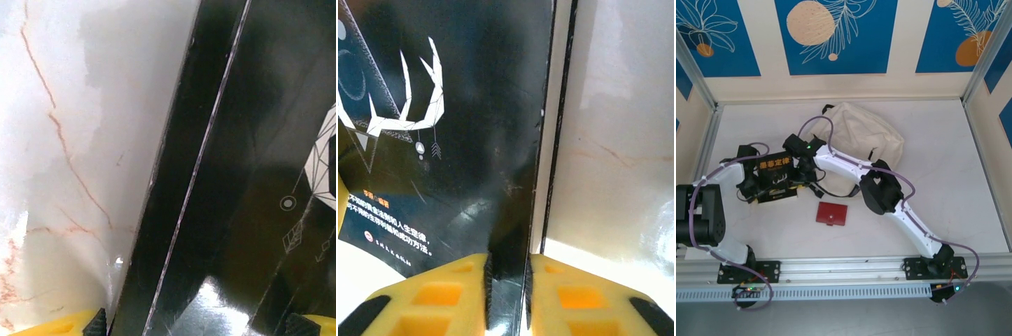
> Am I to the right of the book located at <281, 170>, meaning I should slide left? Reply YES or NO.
NO
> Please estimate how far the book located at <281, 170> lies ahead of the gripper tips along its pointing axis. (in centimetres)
0.9 cm
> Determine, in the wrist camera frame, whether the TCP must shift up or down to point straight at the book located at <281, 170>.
up
